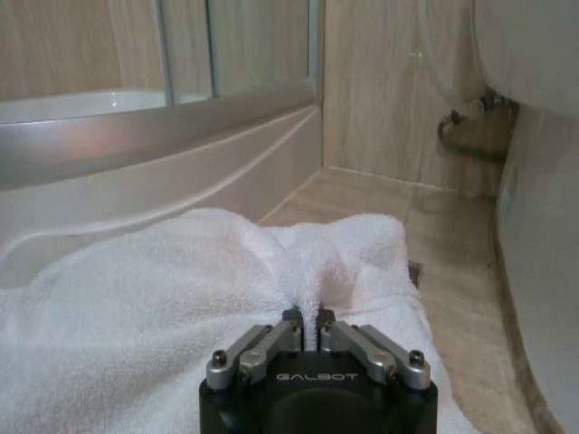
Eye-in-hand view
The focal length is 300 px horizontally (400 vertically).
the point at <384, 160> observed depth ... 76.4 cm.
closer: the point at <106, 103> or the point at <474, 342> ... The point at <474, 342>.
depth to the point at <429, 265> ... 50.7 cm.
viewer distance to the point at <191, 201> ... 48.6 cm.
